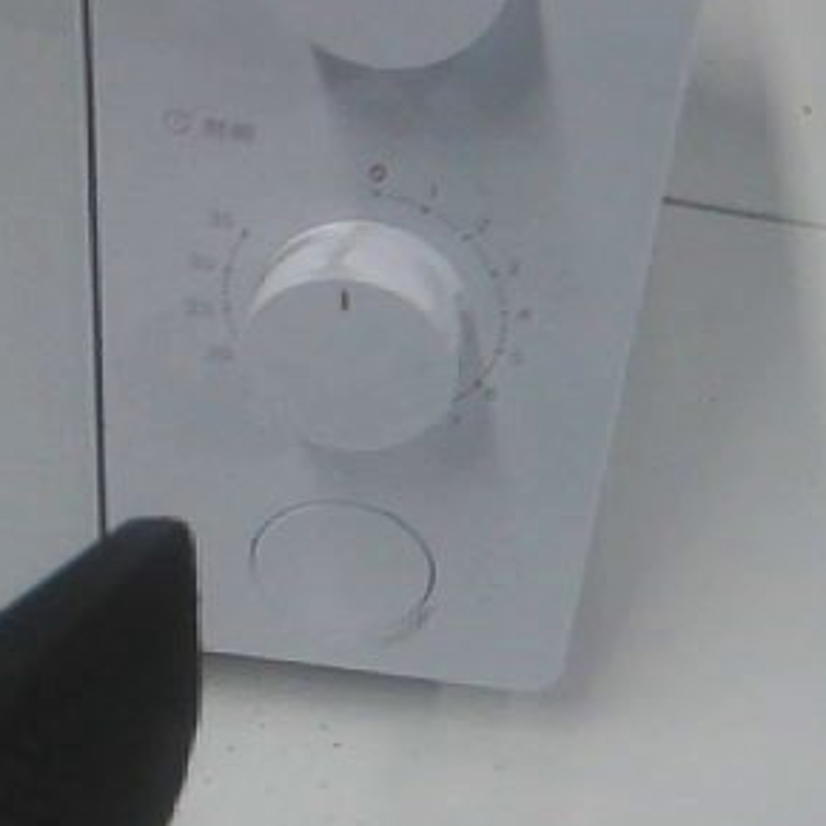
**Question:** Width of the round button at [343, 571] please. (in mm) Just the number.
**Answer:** 33

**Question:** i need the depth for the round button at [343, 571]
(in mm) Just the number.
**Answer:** 271

